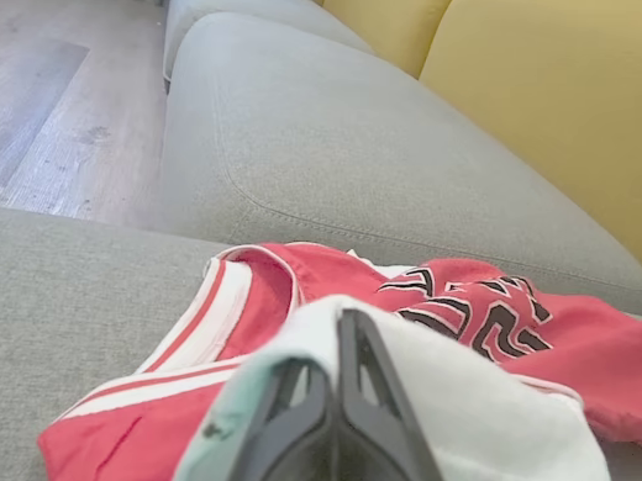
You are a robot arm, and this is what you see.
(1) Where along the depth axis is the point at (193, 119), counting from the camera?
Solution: 81.9cm.
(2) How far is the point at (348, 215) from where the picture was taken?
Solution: 57.1cm.
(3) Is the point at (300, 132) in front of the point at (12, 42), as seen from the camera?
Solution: Yes.
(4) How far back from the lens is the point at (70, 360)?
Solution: 22.8cm.
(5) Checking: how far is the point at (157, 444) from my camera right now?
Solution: 17.4cm.
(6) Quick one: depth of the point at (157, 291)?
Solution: 29.4cm.
